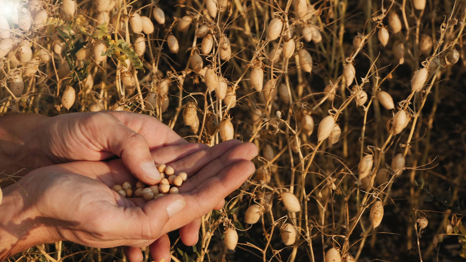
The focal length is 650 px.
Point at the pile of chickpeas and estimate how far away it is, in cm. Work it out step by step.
Location: (155, 188)
Edge pixels: (118, 193), (187, 176)
Apparent span = √((187 - 118)² + (193 - 176)²) = 71 px
Physical span ≈ 5.8 cm
Distance = focal length × physical span / apparent span = 650 × 5.8 / 71 = 53.1 cm
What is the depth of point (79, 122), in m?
0.543
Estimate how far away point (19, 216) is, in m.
0.485
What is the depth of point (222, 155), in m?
0.541
